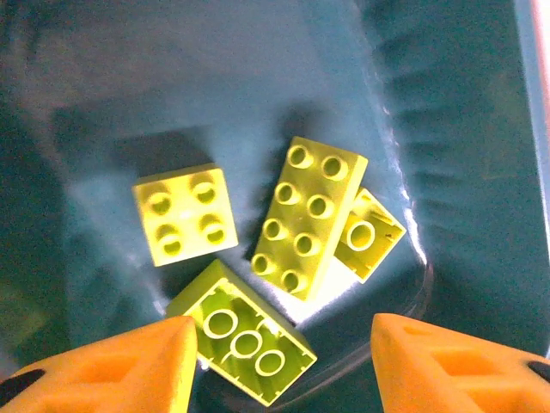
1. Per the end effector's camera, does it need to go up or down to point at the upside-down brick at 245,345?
down
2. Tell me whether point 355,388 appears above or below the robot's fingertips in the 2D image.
below
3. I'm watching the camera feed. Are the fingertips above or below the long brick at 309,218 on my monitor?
below
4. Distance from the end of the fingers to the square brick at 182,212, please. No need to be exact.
6cm
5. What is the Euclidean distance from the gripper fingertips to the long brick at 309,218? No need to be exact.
5cm
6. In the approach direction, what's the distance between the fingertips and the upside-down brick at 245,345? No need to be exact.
3cm
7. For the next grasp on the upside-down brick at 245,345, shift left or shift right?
left
